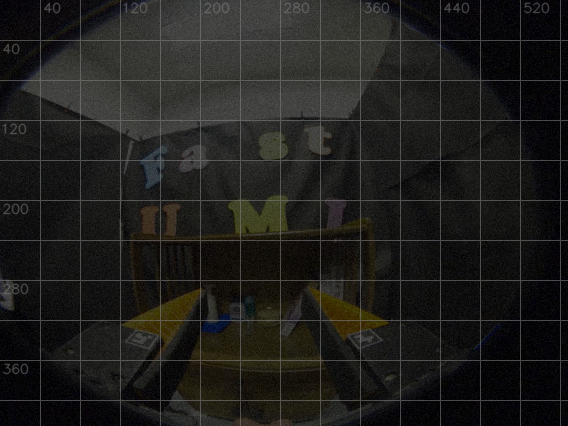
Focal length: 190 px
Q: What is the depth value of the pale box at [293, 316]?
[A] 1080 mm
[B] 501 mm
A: B
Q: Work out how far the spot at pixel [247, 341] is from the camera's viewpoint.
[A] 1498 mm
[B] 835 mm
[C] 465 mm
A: C
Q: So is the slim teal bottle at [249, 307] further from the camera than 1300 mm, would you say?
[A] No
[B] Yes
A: A
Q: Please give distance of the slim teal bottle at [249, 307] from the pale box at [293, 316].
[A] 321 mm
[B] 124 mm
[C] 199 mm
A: C
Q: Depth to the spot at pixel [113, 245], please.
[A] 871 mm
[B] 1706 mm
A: A
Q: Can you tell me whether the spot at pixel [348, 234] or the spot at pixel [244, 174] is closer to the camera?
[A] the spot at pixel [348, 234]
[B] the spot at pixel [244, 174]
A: A
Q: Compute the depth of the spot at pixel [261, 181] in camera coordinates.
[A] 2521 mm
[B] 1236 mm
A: B
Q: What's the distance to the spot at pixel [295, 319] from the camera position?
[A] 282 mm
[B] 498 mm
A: B
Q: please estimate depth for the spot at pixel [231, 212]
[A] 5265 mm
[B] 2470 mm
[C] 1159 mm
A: C
